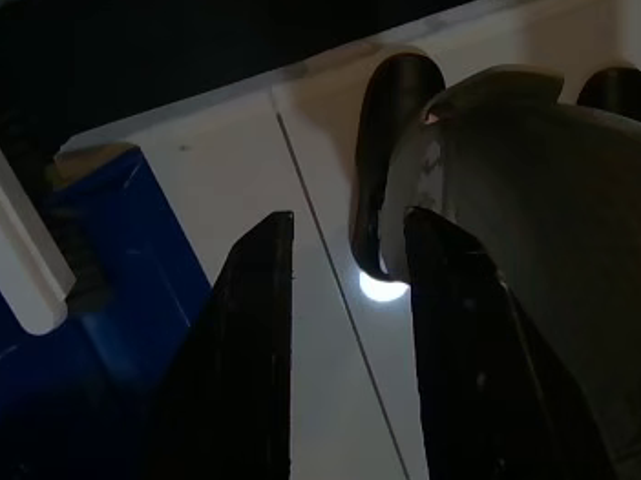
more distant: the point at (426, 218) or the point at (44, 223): point at (44, 223)
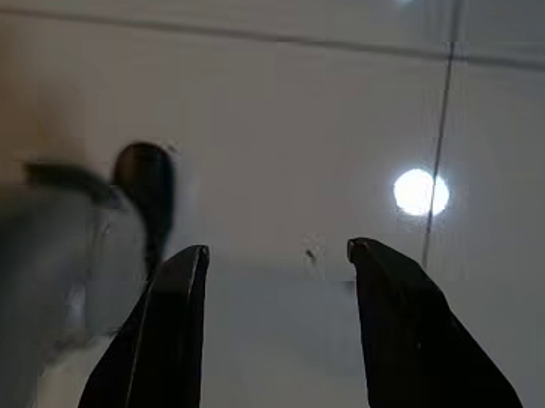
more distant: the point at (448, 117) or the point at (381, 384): point at (448, 117)
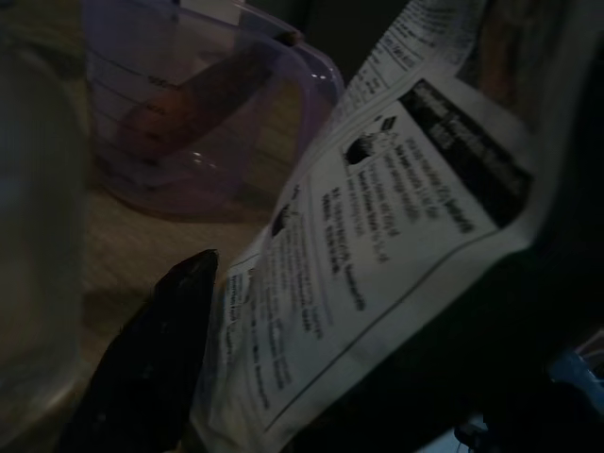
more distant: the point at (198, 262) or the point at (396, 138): point at (198, 262)
